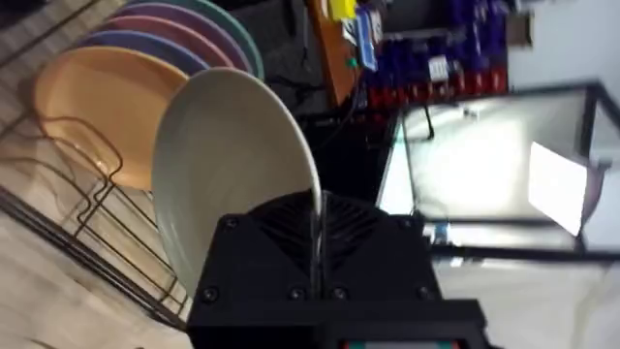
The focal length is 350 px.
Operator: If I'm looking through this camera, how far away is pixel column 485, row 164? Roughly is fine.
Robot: Looks like 2.9 meters.
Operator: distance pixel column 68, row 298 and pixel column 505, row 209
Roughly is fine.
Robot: Best guess: 3.2 meters.
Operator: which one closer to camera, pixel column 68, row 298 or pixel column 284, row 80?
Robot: I'd say pixel column 68, row 298.
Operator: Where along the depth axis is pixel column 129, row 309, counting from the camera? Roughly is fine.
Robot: Estimated at 0.4 meters.
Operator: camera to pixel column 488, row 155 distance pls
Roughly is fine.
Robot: It's about 2.9 meters away.
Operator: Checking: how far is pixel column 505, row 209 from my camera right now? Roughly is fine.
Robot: That's 3.0 meters.
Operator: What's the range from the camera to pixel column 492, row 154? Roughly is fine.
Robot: Close to 2.9 meters.
